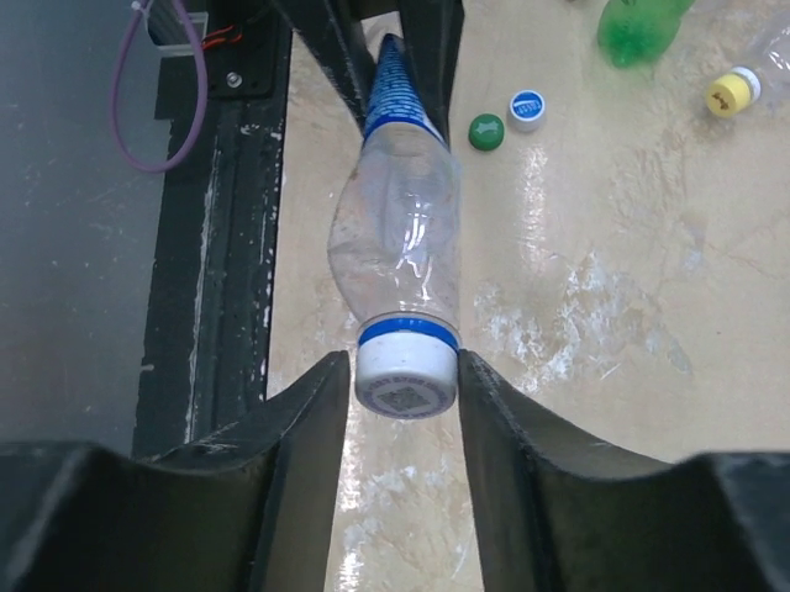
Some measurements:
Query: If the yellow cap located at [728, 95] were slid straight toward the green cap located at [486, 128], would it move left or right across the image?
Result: left
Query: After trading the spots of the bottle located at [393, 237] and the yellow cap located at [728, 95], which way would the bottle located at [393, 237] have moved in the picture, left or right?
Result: right
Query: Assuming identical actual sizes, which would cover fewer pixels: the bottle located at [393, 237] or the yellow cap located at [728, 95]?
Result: the yellow cap
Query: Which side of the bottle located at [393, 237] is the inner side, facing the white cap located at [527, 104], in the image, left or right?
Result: right
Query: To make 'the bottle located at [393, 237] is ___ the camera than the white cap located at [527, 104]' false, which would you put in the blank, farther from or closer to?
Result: farther from
